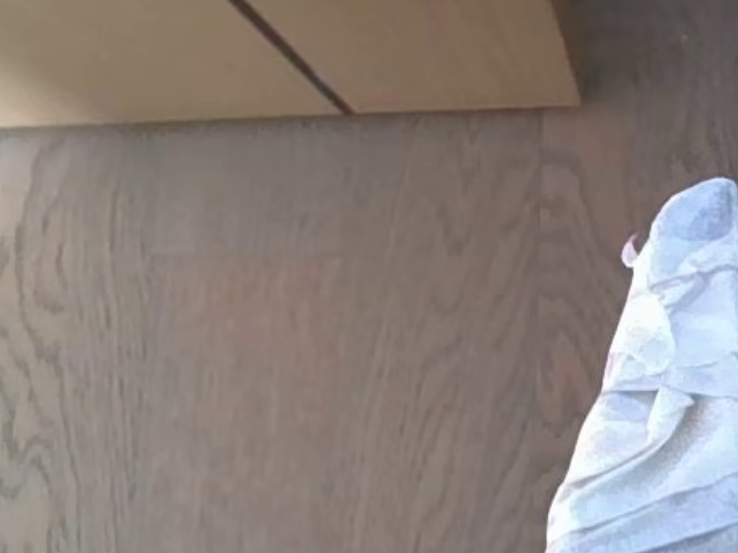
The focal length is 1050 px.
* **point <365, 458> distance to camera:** 27.1 inches
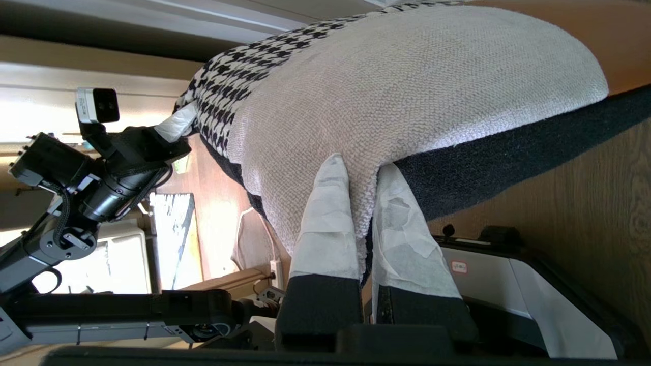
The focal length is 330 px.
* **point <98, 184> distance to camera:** 16.4 inches
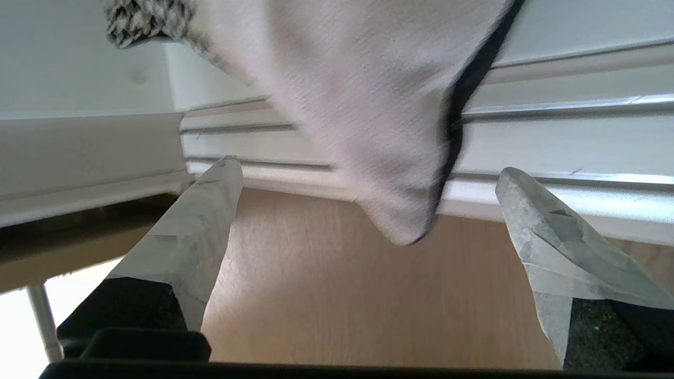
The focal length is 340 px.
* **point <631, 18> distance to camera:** 6.4 inches
